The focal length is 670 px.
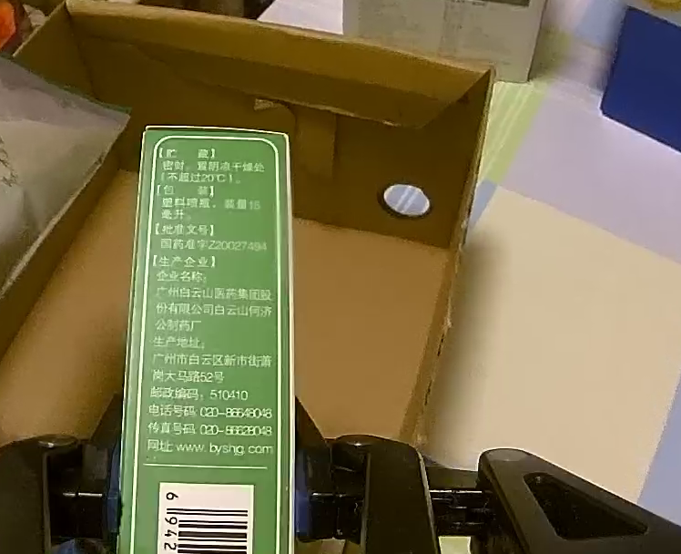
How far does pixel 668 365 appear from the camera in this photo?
1.125ft

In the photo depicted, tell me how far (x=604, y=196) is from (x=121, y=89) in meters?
0.29

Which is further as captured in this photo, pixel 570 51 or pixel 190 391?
pixel 570 51

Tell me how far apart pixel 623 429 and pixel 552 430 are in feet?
0.13

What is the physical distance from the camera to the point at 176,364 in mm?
99

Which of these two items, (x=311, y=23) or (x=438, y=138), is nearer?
(x=438, y=138)

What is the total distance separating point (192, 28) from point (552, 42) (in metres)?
0.30

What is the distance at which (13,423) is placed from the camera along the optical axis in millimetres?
298

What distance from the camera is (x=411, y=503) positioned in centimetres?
8.1

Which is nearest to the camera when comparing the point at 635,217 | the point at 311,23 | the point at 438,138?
the point at 438,138

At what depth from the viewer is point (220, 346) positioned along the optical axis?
4.01 inches

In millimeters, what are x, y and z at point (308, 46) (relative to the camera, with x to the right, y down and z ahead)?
(-12, -100, 287)

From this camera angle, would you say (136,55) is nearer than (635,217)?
Yes

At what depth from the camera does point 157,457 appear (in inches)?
3.67

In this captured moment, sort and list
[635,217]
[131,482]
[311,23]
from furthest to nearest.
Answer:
[311,23], [635,217], [131,482]

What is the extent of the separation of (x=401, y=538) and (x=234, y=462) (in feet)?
0.10

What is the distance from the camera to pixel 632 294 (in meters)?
0.37

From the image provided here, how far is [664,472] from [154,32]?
33.0cm

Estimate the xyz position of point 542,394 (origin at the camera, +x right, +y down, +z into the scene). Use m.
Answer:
(0.103, 0.059, 0.334)

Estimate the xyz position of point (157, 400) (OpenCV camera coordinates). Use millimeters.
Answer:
(-26, 18, 97)

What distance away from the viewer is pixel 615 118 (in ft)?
1.44

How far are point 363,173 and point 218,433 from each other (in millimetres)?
257

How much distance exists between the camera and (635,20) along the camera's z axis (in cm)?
37.6
